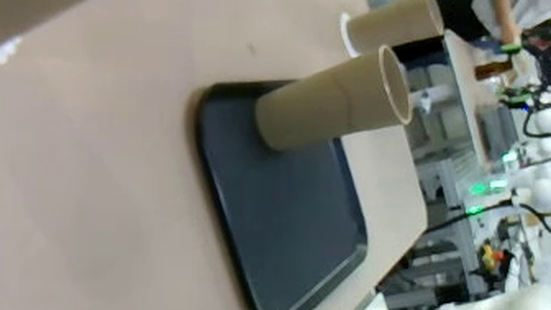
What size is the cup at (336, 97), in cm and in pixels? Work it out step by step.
Actual size ~ 17.1 cm
Endpoints: (257, 115), (405, 82)
Size in pixels = sqrt((405 - 257)**2 + (115 - 82)**2) = 152 px
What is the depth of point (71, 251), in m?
0.38
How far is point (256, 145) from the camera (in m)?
0.64
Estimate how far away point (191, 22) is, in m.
0.57
